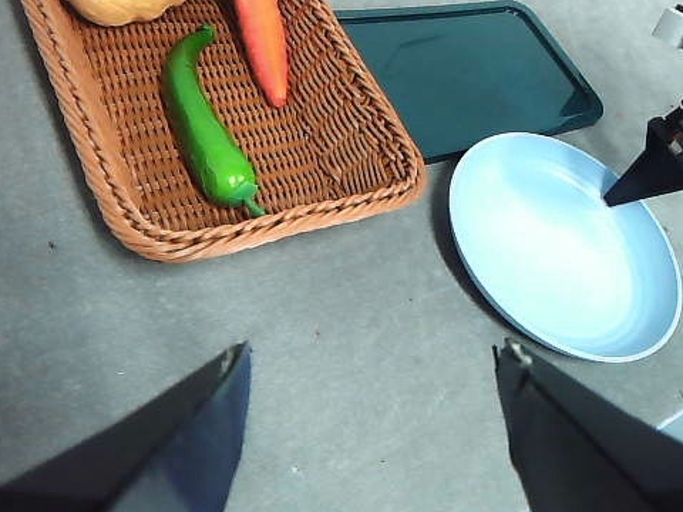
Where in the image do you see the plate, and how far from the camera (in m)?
[551,259], 0.490 m

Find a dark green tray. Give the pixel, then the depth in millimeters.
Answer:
(464, 67), 574 millimeters

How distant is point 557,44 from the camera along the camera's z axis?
25.19 inches

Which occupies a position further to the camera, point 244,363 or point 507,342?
point 507,342

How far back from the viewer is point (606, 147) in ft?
1.94

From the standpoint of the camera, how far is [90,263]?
369 millimetres

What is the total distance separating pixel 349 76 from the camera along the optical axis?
44.0 cm

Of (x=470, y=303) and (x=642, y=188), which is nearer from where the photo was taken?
(x=470, y=303)

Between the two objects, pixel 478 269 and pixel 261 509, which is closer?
pixel 261 509

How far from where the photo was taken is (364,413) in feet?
1.24

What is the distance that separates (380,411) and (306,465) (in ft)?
0.18

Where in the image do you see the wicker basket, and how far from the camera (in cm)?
(281,221), 34.9 cm

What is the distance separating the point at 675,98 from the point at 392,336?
47.8cm

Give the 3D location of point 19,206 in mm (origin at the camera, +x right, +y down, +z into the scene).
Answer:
(-179, -28, 372)

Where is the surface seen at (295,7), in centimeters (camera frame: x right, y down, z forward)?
(-3.4, -18.2, 46.9)

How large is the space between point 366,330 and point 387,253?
62 millimetres

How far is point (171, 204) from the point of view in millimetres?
394

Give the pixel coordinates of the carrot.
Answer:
(258, 3)

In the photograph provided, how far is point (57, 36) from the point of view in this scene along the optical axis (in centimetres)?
35.9

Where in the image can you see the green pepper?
(202, 123)

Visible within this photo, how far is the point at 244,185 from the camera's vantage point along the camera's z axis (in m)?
0.38

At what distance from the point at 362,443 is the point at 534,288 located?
0.604ft
